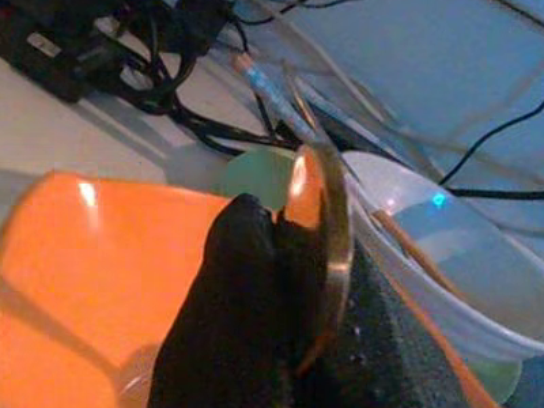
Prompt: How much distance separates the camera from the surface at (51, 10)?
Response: 33cm

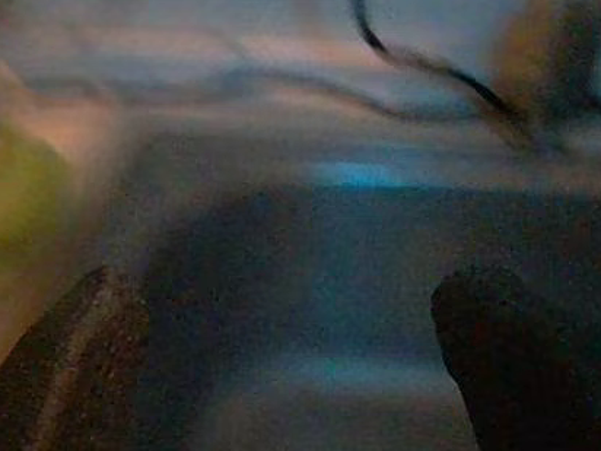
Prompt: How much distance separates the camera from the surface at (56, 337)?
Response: 8cm

